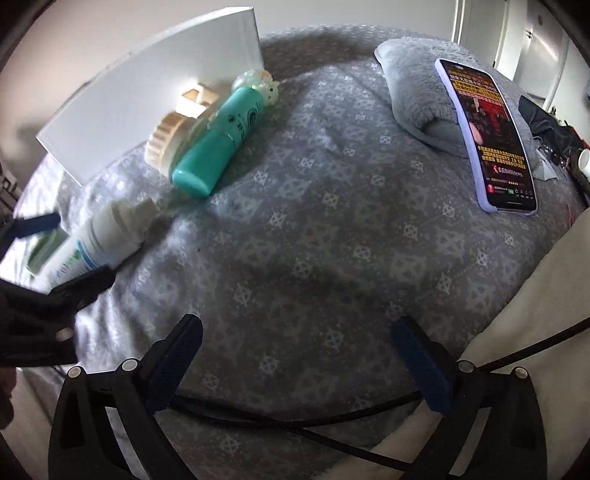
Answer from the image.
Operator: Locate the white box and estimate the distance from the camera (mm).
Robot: (146, 91), 178 mm
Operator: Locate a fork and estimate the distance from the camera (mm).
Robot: I don't see any fork in this image.
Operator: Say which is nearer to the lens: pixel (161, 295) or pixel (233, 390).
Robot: Pixel (233, 390) is the nearer one.
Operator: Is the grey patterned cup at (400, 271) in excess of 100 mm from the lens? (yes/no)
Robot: I can't see the grey patterned cup here.
